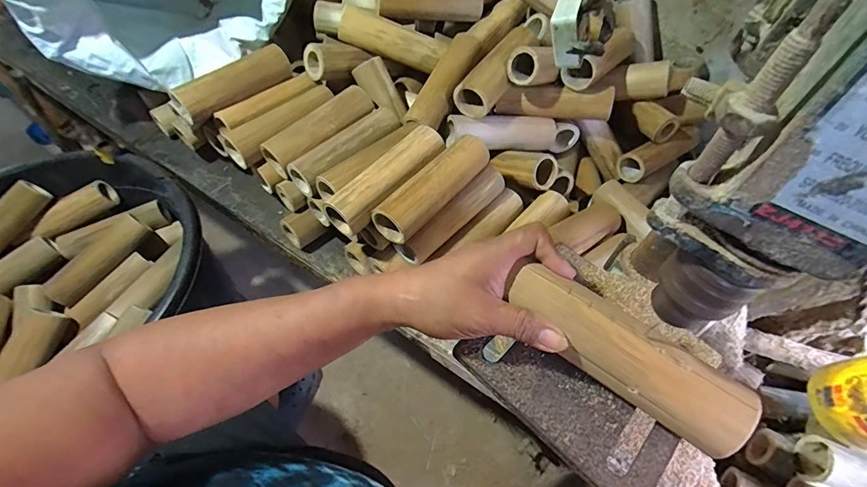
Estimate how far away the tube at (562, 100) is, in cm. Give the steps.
Opposite edges: (496, 103), (613, 104)
Physical span ≈ 18.6 cm
Span in the image = sqrt((613 - 496)^2 + (104 - 103)^2) = 117 px
Focal length ≈ 400 px
Depth = focal length * physical span / span in the image = 400 * 18.6 / 117 = 63.6 cm
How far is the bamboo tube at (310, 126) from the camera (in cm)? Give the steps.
Opposite edges: (270, 164), (364, 91)
Physical span ≈ 18.3 cm
Span in the image = sqrt((364 - 270)^2 + (164 - 91)^2) = 119 px
Depth = focal length * physical span / span in the image = 400 * 18.3 / 119 = 61.5 cm
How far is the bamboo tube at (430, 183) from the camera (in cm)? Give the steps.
Opposite edges: (381, 234), (481, 140)
Physical span ≈ 17.7 cm
Span in the image = sqrt((481 - 381)^2 + (234 - 140)^2) = 137 px
Depth = focal length * physical span / span in the image = 400 * 17.7 / 137 = 51.7 cm
